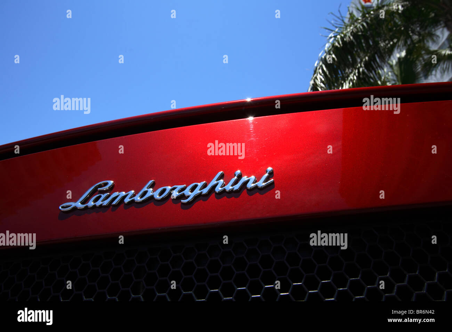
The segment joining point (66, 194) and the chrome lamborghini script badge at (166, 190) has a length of 13.1 cm.
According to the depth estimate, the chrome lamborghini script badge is 55.6 cm from the camera.
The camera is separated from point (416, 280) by 51.4 cm.
